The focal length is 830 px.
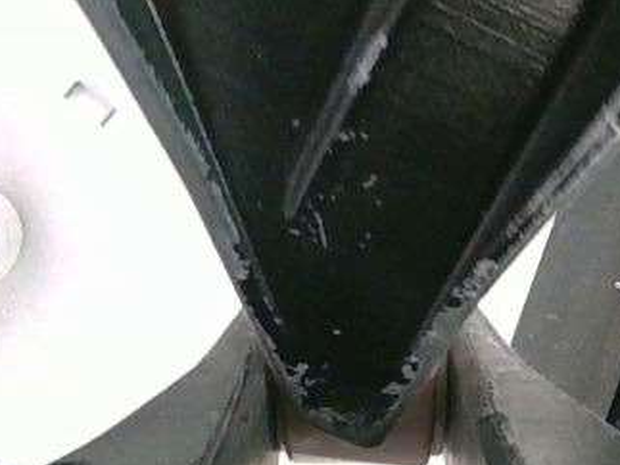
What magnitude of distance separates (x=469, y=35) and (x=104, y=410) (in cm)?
17.6

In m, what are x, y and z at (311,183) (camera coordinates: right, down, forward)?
(0.000, -0.005, 0.078)

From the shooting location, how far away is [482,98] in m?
0.07

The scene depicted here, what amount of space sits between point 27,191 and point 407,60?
0.568 ft

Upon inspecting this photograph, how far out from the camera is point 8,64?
223 mm

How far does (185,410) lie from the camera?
0.09m

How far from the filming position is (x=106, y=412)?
0.712 feet

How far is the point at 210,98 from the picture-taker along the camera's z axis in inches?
2.98

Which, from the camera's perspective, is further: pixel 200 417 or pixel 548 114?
pixel 200 417

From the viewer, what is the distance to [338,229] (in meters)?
0.08

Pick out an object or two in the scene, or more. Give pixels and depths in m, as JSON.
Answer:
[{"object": "stapler", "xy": [359, 439], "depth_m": 0.085}]

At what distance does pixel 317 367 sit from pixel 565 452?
0.03 metres

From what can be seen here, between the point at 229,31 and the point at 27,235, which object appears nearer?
the point at 229,31

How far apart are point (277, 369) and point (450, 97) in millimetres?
41

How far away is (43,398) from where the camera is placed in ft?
0.72

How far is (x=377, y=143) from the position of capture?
73 mm

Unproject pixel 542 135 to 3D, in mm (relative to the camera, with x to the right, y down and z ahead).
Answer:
(19, -8, 68)

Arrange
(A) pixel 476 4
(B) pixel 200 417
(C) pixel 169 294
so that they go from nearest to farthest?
(A) pixel 476 4 < (B) pixel 200 417 < (C) pixel 169 294
